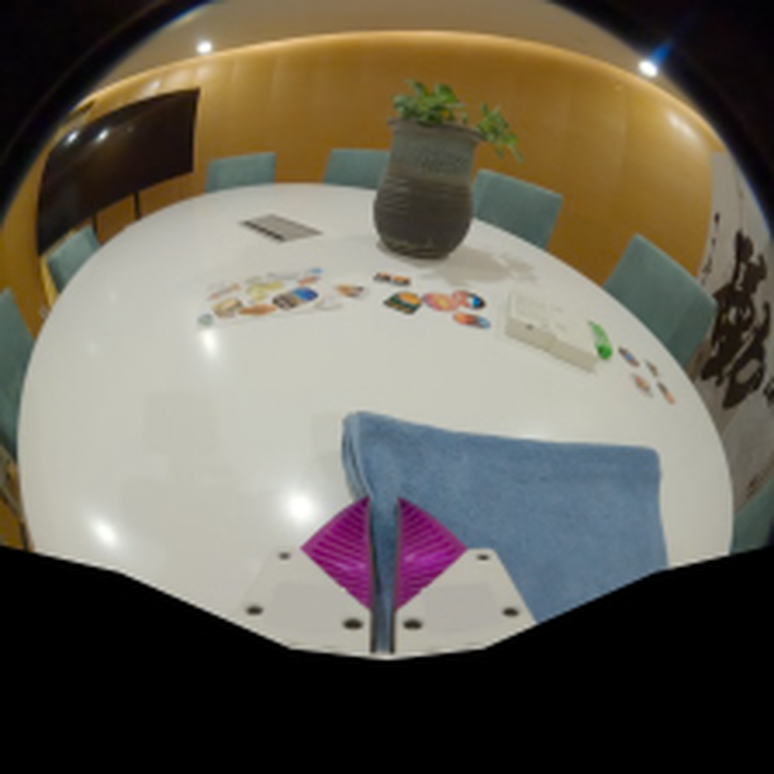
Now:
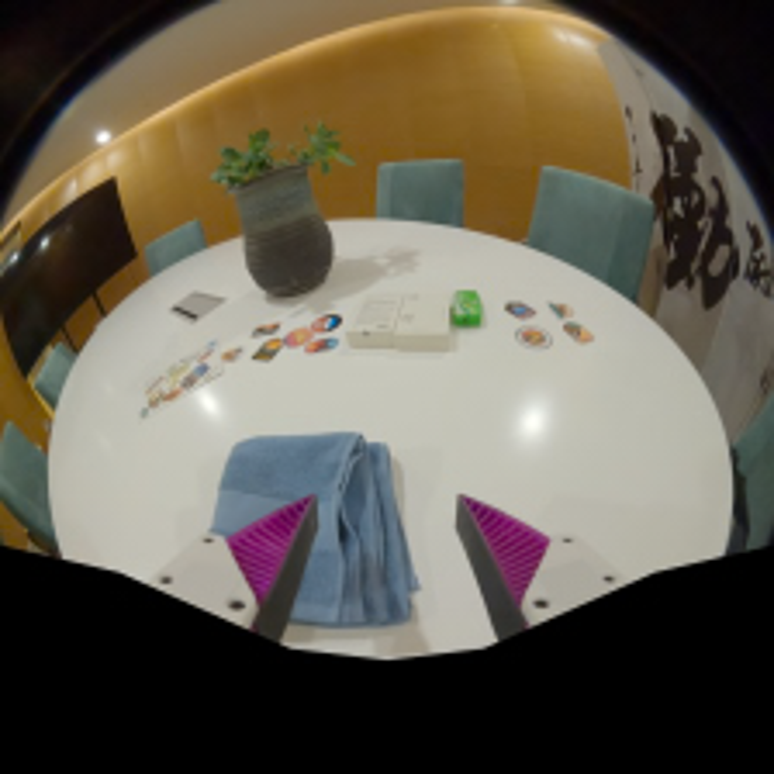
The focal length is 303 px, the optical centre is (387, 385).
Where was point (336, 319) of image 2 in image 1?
[479, 300]
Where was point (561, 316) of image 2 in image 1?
[654, 374]
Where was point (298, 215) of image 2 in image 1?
[460, 182]
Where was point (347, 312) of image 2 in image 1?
[490, 298]
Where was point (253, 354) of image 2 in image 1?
[385, 299]
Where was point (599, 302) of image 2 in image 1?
[673, 373]
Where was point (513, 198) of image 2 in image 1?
[577, 245]
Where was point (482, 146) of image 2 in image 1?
[565, 188]
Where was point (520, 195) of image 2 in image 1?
[585, 245]
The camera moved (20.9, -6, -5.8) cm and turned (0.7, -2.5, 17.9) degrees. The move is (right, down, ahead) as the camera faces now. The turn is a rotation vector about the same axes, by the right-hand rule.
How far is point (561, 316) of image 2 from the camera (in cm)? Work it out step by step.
In image 1: (654, 374)
Lens distortion: too large to triangulate
Estimated depth ≈ 44.3 cm
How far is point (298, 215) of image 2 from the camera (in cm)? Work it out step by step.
In image 1: (460, 182)
Lens distortion: too large to triangulate
Estimated depth ≈ 51.3 cm
